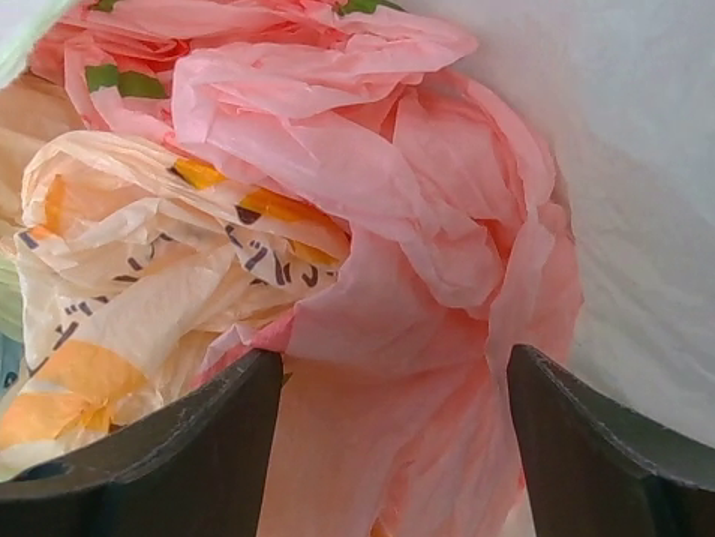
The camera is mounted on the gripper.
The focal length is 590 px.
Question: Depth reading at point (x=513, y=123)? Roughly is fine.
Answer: 16 centimetres

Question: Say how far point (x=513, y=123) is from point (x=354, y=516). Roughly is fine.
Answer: 11 centimetres

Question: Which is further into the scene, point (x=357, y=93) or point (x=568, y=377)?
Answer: point (x=357, y=93)

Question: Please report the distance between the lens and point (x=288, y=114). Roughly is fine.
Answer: 14 centimetres

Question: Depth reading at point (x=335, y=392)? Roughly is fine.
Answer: 15 centimetres

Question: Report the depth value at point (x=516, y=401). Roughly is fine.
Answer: 14 centimetres

